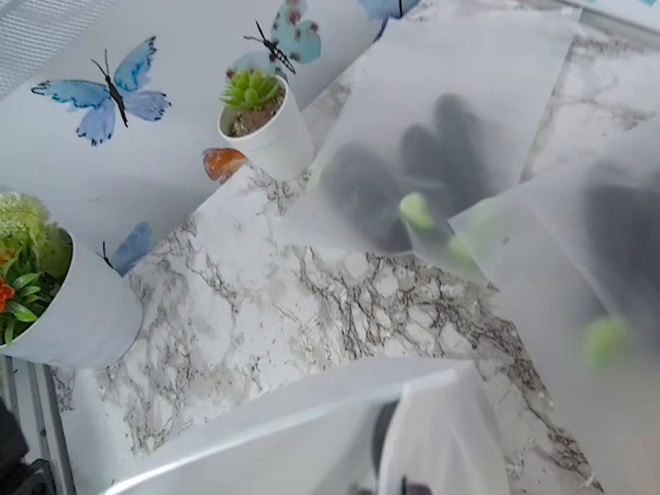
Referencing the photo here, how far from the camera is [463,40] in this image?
582mm

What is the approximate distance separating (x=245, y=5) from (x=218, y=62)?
0.246ft

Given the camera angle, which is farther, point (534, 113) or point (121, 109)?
point (121, 109)

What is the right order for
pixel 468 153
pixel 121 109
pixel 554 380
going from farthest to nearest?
pixel 121 109 > pixel 468 153 > pixel 554 380

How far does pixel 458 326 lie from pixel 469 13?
1.295ft

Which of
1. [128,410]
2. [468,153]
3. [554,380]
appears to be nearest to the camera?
[554,380]

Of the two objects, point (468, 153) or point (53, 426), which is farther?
point (53, 426)

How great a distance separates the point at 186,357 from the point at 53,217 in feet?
0.855

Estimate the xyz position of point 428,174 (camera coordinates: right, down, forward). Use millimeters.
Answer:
(95, -65, 462)

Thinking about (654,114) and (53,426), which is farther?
(53,426)

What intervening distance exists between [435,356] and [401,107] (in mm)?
258

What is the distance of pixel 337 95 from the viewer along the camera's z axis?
2.128ft

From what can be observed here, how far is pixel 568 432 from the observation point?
34.5 cm

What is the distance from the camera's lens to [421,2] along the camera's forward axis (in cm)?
66.6

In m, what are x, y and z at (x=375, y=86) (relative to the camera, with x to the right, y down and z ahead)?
(0.058, -0.182, 0.597)

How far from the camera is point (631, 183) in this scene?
36.4cm

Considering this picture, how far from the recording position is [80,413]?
0.577m

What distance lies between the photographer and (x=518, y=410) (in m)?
0.368

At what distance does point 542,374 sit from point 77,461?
471 mm

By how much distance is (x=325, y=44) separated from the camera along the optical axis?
27.82 inches

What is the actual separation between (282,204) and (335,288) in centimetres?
14.1

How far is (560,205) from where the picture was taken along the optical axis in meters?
0.382

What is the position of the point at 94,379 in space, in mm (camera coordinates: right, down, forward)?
(-262, 138, 594)
